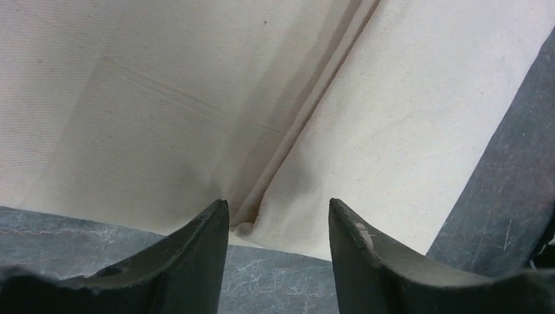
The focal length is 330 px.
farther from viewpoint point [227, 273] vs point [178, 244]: Point [227, 273].
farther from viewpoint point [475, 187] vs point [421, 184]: Point [475, 187].
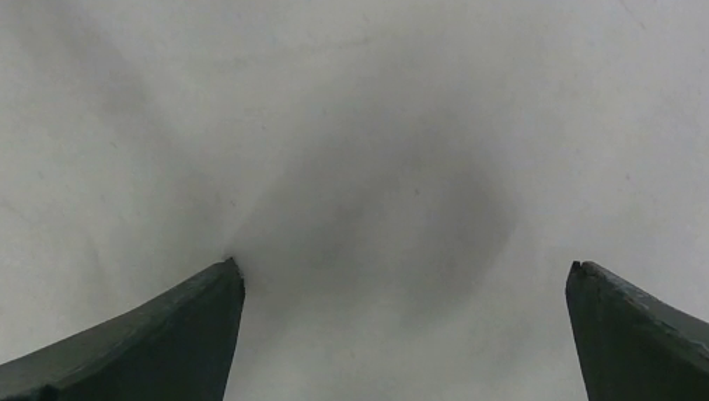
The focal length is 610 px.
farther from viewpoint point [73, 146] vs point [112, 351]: Point [73, 146].
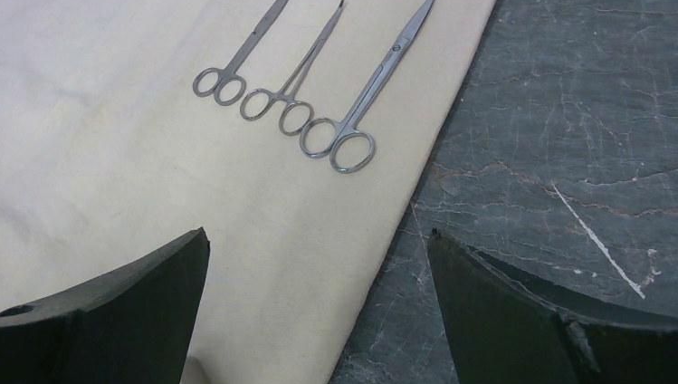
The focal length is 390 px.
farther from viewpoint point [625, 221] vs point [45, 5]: Point [45, 5].
